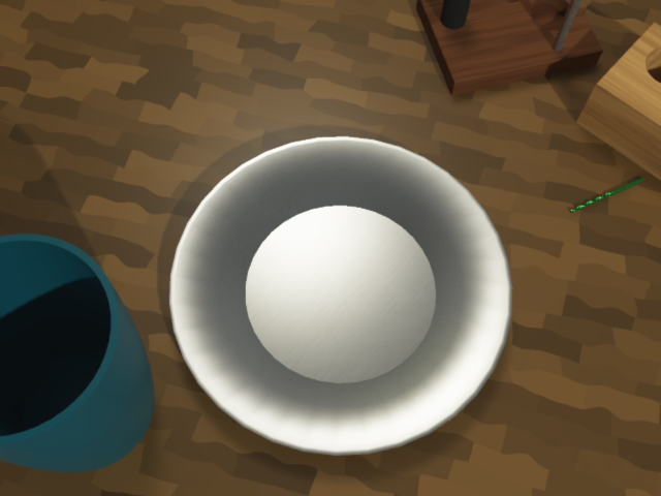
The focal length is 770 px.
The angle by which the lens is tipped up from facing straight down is 25 deg.
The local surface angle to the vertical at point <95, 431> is 2 deg.
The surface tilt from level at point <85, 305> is 85 deg.
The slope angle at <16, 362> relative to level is 83 deg.
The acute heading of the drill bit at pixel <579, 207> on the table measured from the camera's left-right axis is 26 deg.
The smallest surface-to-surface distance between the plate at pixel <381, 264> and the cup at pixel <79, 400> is 20 millimeters.
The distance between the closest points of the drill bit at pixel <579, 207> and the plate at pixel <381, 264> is 63 millimeters.
